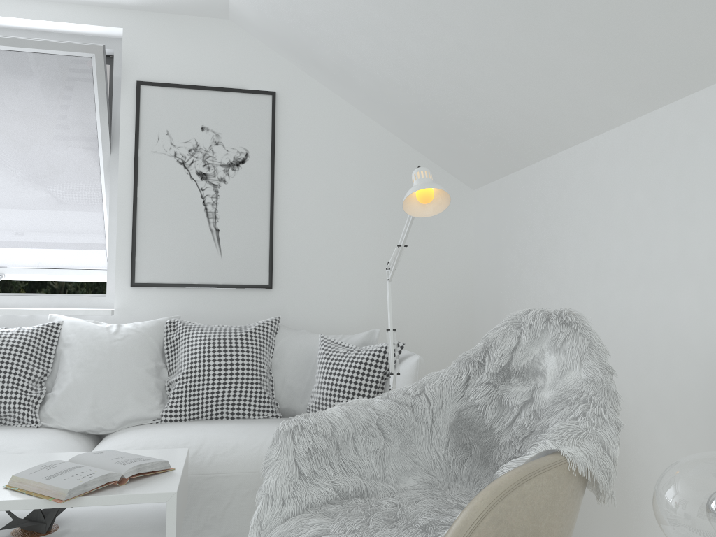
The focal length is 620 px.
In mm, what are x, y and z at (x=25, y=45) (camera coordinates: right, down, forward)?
(-1619, -1088, 3019)

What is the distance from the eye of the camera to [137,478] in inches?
63.4

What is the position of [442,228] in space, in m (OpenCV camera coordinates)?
(0.48, -0.23, 3.54)

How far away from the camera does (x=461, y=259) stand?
3557 mm

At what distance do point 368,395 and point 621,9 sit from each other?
1596 millimetres

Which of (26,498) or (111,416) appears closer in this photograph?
(26,498)

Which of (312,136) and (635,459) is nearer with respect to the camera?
(635,459)

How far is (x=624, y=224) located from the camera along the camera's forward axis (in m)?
2.21

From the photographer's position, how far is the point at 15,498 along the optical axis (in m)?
1.44

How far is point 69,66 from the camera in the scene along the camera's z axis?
3123mm

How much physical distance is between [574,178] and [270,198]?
1.58 meters

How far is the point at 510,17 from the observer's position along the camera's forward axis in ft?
6.73

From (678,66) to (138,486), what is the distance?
1.90m

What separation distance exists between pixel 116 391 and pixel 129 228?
956 mm

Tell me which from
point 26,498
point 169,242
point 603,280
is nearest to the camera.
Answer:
point 26,498

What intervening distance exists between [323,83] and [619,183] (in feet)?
5.84

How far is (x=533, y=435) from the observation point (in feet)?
5.05

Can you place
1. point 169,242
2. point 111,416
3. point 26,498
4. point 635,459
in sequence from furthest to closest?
point 169,242
point 111,416
point 635,459
point 26,498

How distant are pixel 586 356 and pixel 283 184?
2.17m

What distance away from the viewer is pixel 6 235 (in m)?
3.46

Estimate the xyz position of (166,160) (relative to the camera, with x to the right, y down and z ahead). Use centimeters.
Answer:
(-100, -56, 324)

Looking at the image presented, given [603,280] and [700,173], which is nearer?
[700,173]

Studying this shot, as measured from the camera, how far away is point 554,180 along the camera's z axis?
8.82ft
